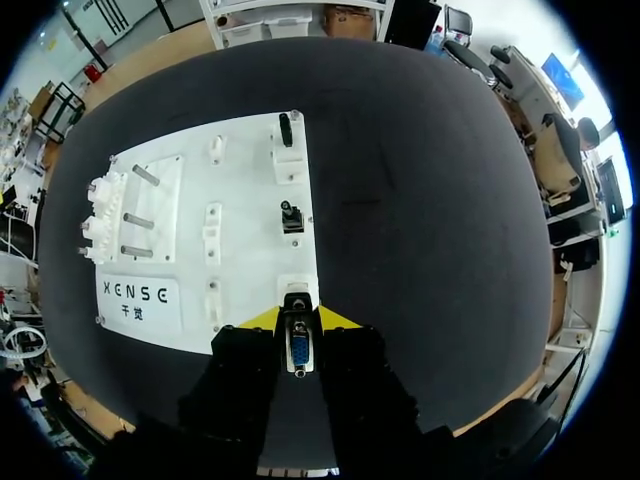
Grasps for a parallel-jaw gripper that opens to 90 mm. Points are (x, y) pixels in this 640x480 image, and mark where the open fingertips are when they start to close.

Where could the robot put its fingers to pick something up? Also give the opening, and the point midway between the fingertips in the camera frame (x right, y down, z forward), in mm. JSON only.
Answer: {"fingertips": [[205, 149], [232, 150]], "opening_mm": 34, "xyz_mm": [-96, -89, 199]}

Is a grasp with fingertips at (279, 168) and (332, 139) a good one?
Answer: No

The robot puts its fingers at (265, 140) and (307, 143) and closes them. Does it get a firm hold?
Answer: Yes

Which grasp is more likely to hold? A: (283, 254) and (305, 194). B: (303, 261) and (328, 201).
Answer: A

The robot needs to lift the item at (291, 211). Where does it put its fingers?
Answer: [[271, 223], [316, 218]]

